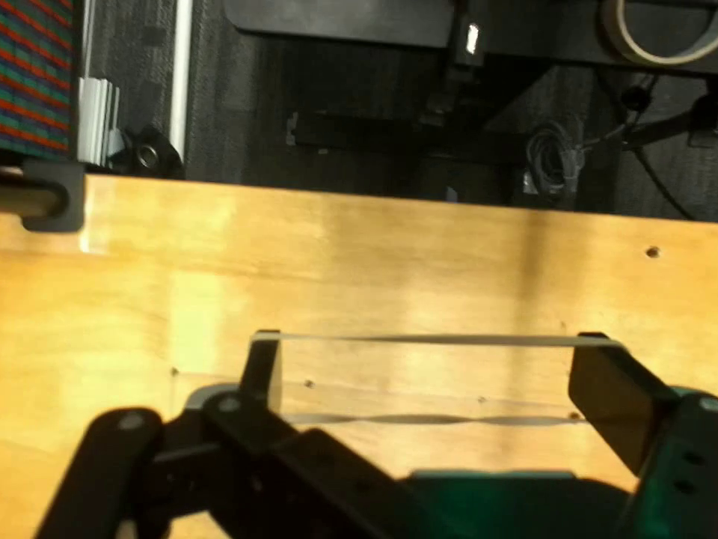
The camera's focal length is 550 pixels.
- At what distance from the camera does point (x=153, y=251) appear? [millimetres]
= 414
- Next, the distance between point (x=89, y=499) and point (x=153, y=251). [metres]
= 0.353
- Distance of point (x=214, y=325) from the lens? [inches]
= 16.4
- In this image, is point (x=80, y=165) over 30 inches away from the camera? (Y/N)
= N
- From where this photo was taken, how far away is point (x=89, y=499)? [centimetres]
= 8.4
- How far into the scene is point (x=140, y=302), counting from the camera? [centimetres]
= 41.4
